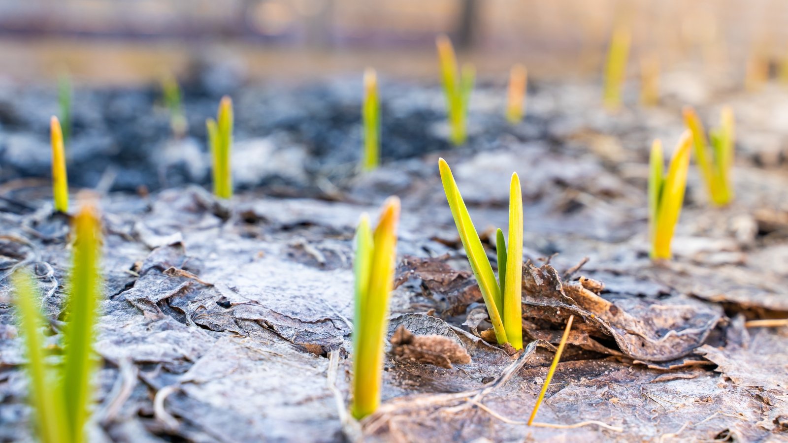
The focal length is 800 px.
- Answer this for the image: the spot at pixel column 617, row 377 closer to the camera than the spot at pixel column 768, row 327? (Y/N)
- Y
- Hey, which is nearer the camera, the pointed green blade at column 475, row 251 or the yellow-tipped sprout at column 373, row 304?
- The yellow-tipped sprout
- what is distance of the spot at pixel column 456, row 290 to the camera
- 323mm
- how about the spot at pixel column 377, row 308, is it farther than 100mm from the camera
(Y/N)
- Y
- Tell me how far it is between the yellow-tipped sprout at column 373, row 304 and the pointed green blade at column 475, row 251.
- 58mm
